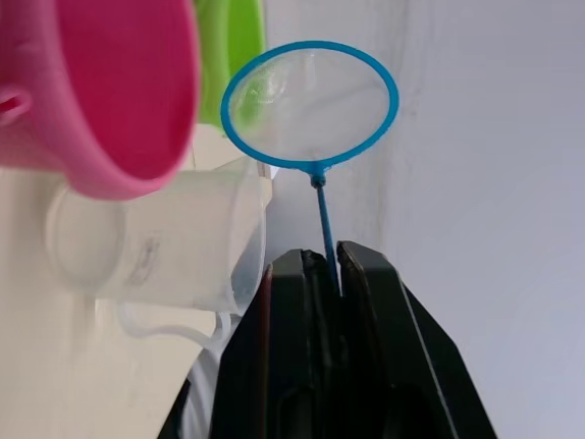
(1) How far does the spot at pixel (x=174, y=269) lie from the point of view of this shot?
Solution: About 220 mm
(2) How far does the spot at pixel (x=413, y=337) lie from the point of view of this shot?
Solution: About 62 mm
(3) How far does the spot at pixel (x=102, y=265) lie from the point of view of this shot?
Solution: About 226 mm
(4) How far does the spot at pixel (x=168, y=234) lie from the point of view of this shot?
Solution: About 217 mm
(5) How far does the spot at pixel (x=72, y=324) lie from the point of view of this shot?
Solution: About 250 mm
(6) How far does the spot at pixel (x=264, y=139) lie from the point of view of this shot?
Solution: About 167 mm
